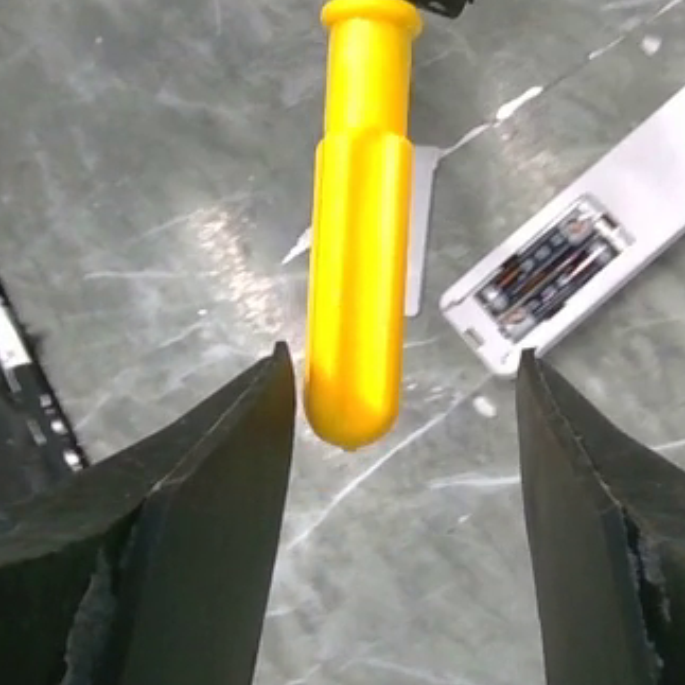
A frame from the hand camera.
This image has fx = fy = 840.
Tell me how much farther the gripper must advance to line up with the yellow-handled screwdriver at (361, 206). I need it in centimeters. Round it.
around 2 centimeters
